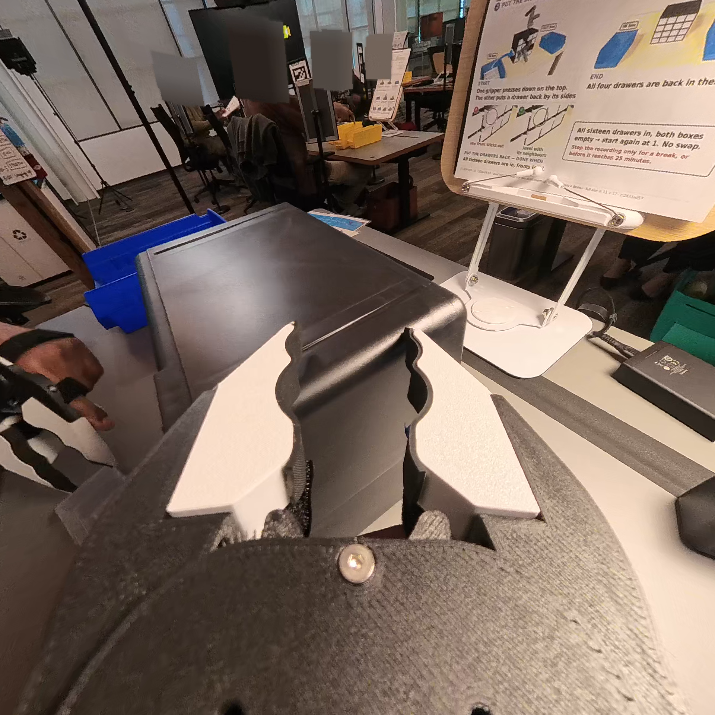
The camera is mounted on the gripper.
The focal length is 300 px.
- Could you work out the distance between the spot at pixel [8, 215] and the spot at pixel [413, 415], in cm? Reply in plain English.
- The distance is about 422.6 centimetres.
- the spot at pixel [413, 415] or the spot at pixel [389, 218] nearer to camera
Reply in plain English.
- Closer: the spot at pixel [413, 415]
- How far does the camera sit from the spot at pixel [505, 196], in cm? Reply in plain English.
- About 37.6 centimetres from the camera.
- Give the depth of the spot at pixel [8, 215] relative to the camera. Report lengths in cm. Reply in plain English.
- It's 268.0 centimetres away.
